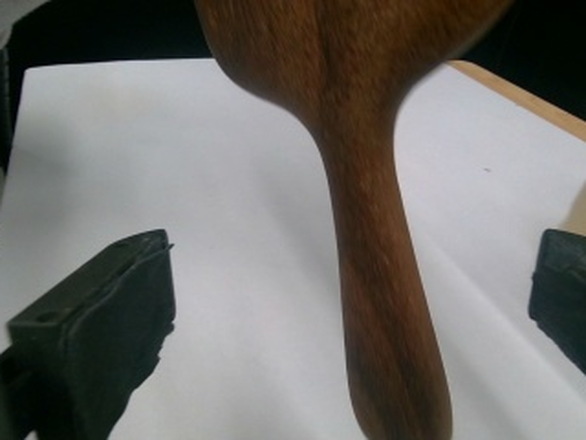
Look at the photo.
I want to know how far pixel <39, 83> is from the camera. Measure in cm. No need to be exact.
39
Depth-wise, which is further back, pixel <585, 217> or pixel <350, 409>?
pixel <585, 217>
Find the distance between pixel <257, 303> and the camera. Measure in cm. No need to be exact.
21
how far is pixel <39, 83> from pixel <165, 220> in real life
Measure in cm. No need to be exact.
24
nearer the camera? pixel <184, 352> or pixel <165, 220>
pixel <184, 352>
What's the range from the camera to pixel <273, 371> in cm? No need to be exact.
18
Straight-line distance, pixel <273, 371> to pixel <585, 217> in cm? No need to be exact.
18
